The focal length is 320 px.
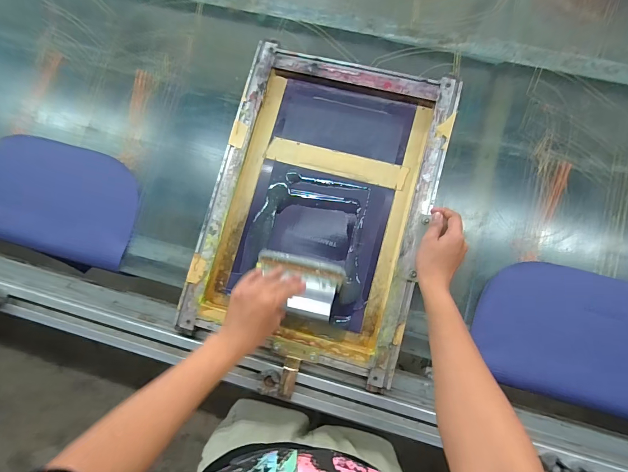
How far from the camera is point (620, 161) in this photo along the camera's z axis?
607 mm

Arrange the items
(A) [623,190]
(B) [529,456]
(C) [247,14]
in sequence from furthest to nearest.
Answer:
(C) [247,14]
(A) [623,190]
(B) [529,456]

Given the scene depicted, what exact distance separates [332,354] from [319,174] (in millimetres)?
334

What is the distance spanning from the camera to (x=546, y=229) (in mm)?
600

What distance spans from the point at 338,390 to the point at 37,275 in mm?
634

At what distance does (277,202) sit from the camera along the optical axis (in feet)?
2.058

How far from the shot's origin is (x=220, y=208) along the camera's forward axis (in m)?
0.613

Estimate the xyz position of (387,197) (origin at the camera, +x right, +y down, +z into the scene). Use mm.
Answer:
(140, -74, 619)

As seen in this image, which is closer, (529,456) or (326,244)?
(529,456)

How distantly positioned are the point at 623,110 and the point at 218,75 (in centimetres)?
79.8

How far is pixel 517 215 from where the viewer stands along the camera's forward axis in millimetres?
608

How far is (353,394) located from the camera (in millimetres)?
563

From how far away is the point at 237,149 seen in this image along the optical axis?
0.620m

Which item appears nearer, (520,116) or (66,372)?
(520,116)

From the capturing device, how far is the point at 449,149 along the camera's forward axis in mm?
629

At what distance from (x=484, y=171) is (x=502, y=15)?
333 mm

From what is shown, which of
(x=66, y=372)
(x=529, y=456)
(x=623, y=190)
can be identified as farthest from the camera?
(x=66, y=372)

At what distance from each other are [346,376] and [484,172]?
47.2 cm

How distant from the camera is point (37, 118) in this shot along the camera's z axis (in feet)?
2.277

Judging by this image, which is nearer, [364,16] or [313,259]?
[313,259]

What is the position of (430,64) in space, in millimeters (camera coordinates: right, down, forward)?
(232, -342, 649)

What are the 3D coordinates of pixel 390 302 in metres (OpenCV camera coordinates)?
(0.135, 0.117, 0.574)

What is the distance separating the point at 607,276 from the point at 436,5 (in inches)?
24.21
